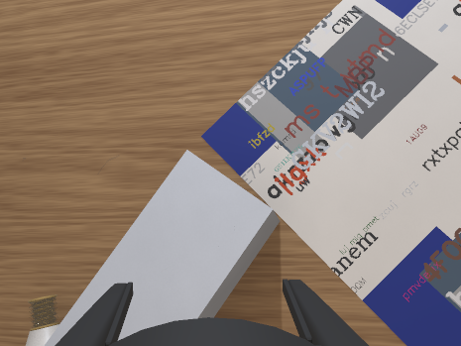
**How far off is the sheet of paper located at [406, 151] from the fingertips in each gripper direction?**
4.6in right, 1.0in up and 4.4in forward from the fingertips.

**Check whether the bulb located at [39, 329] sits less than 4.6in away from the jaw tips.**
no

**Am I, at my fingertips, closer than 1.5in to the block located at [180, 251]?**
no

